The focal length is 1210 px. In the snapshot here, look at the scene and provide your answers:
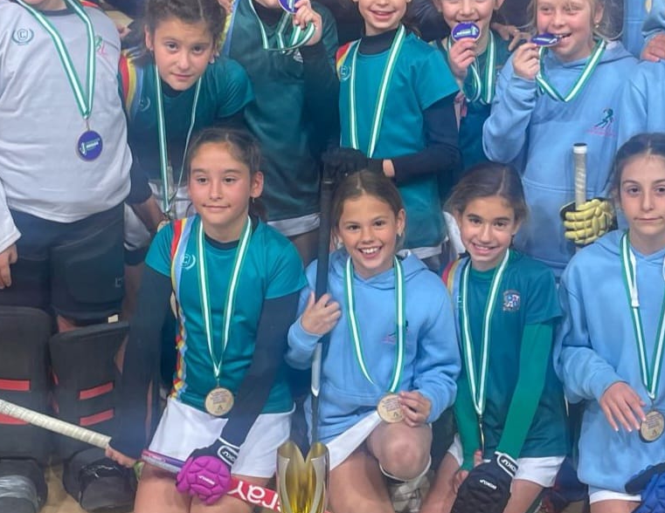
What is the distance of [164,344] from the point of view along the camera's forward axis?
9.81 ft

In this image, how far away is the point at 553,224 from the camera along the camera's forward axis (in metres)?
2.93

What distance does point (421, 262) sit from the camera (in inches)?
116

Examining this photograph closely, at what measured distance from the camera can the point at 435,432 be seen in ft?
9.69

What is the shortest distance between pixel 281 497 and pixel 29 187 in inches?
37.9

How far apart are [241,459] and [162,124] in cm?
83

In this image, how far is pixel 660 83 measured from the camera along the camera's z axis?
9.23 feet

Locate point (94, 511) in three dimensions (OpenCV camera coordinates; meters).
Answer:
(-0.59, 0.64, 3.04)

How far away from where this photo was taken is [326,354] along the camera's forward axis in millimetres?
2886

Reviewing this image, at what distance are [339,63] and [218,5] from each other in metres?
0.33

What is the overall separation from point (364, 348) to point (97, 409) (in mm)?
729

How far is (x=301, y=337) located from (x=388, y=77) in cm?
67

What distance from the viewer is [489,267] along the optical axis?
9.28 ft

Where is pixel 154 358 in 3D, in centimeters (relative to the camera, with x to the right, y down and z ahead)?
(-43, 24, 291)

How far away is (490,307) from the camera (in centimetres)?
281

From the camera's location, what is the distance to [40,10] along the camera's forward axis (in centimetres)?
279

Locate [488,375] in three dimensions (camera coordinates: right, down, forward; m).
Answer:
(0.37, 0.28, 2.85)

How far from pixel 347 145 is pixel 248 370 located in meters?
0.61
